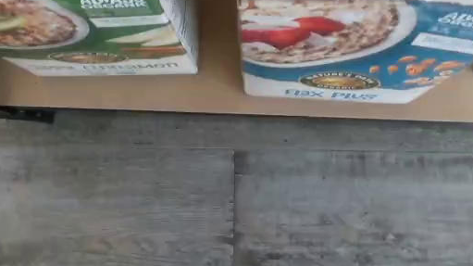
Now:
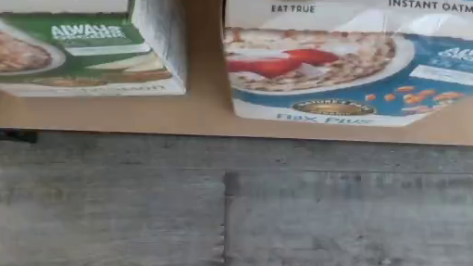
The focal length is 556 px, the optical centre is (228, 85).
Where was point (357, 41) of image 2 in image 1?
[363, 8]
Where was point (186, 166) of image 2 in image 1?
[197, 145]
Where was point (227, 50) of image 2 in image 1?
[241, 18]
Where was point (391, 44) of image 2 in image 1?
[394, 12]
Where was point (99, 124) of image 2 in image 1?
[114, 102]
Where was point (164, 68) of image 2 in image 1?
[179, 42]
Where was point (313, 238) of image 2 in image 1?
[319, 215]
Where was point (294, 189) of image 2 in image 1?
[301, 167]
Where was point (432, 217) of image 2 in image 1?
[434, 194]
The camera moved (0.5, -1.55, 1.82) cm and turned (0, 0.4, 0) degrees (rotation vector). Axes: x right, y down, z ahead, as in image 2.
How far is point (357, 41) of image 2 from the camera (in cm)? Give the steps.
In image 1: (363, 8)
Lens distortion: small
Without the rotation = (363, 8) rotated by (0, -0.4, 0) degrees = (359, 8)
Disparity in y = 8 - 41 = -33 px
Pixels from centre = 8 - 85 = -77 px
Depth = (focal length * move down - pixels from centre * move ahead) / disparity = (556 * (-1.55) - (-77) * 1.82) / (-33) = (-861.8 - (-140.14)) / (-33) = -721.66 / (-33) = 21.9 cm
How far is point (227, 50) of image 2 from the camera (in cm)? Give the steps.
In image 1: (241, 18)
Lens distortion: small
Without the rotation = (241, 18) rotated by (0, -0.4, 0) degrees = (237, 18)
Disparity in y = 18 - 50 = -32 px
Pixels from centre = 18 - 85 = -67 px
Depth = (focal length * move down - pixels from centre * move ahead) / disparity = (556 * (-1.55) - (-67) * 1.82) / (-32) = (-861.8 - (-121.94)) / (-32) = -739.86 / (-32) = 23.1 cm
